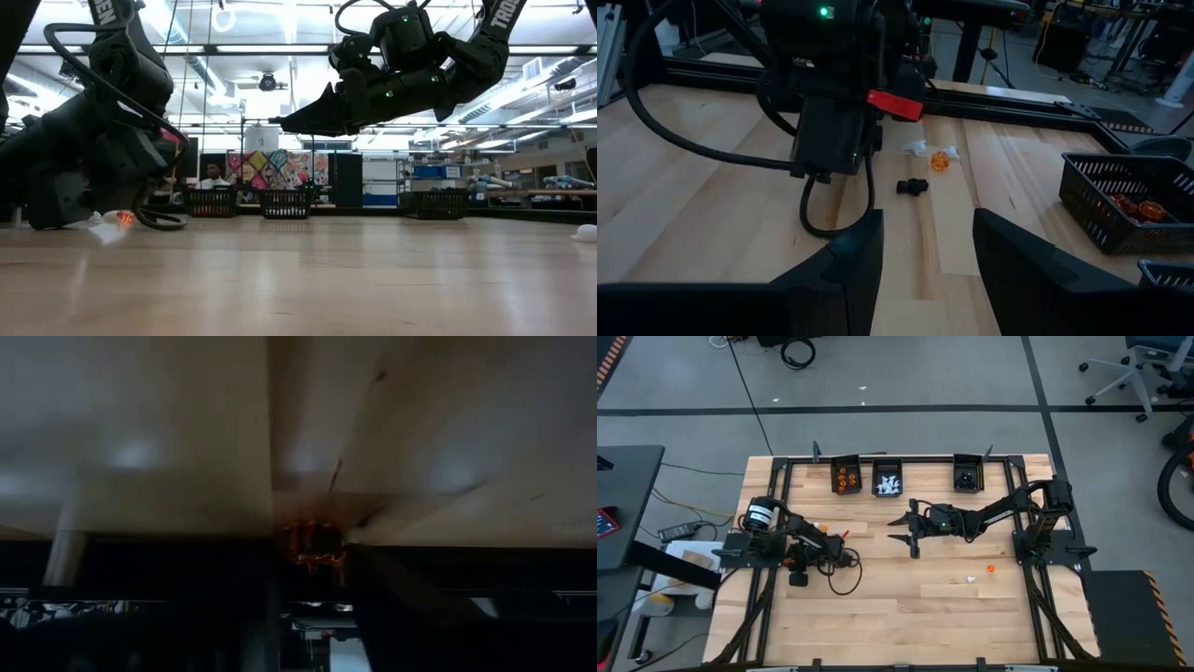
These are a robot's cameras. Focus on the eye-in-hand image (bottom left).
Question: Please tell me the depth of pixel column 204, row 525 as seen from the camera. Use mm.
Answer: 108 millimetres

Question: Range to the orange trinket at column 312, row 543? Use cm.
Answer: 10.1 centimetres

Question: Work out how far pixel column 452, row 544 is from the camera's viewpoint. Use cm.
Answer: 13.5 centimetres

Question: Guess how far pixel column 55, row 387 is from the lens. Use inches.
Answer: 1.7 inches

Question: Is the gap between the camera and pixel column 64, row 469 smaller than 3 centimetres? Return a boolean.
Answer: false

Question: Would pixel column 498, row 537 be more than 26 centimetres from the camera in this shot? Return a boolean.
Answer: false

